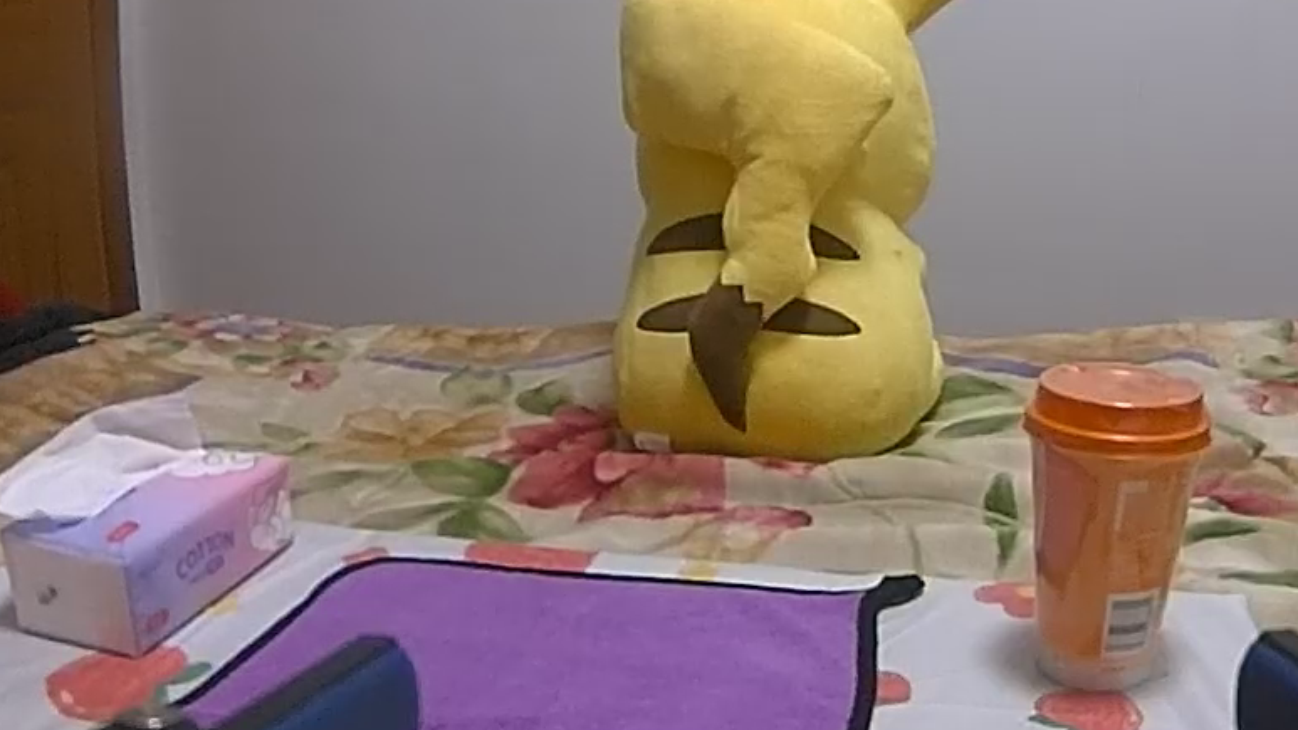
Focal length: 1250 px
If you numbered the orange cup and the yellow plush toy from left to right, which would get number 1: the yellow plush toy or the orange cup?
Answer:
The yellow plush toy.
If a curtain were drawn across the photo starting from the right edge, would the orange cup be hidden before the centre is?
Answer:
Yes.
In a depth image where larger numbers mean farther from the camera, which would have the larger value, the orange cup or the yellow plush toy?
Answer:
The yellow plush toy.
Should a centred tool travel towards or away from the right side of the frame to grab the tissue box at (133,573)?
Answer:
Away from.
